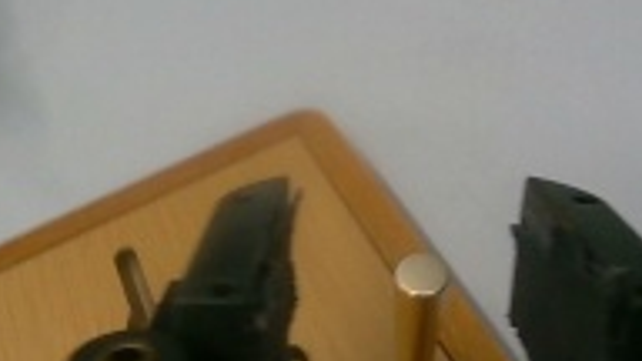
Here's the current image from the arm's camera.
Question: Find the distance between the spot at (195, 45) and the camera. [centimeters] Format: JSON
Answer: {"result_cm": 25.6}

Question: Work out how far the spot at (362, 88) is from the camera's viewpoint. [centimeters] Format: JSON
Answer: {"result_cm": 22.5}

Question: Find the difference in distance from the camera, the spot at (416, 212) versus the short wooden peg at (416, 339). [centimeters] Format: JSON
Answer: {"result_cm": 7.9}

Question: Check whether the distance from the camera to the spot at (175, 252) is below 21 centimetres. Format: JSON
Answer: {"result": true}

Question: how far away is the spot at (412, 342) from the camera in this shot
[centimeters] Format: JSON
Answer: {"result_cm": 11.1}

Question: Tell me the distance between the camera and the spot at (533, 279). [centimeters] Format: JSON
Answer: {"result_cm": 9.5}

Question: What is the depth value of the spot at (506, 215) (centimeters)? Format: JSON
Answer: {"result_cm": 18.3}

